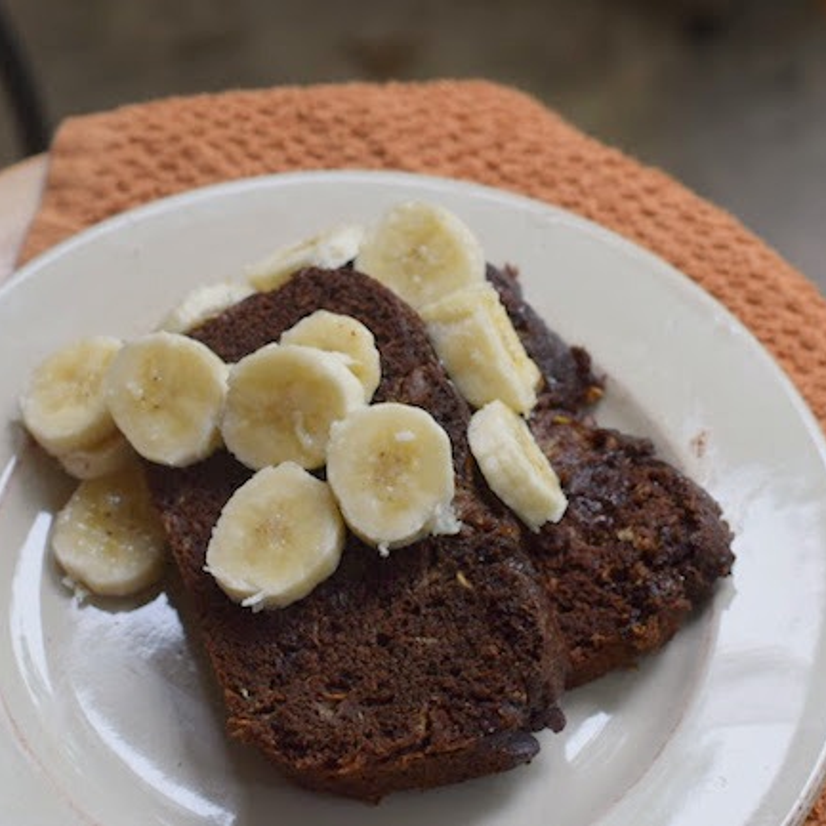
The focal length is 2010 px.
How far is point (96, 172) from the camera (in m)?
0.548
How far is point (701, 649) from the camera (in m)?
0.444
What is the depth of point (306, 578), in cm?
42.7
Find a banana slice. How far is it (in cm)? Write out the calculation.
Pixel: (392, 475)
Edge pixels: (369, 407), (414, 540)
Size in pixels = √((414 − 369)² + (540 − 407)²) = 140 px
Actual size ≈ 3.0 cm
Depth = focal length × actual size ÷ size in pixels = 2010 × 3.0 ÷ 140 = 43.1 cm
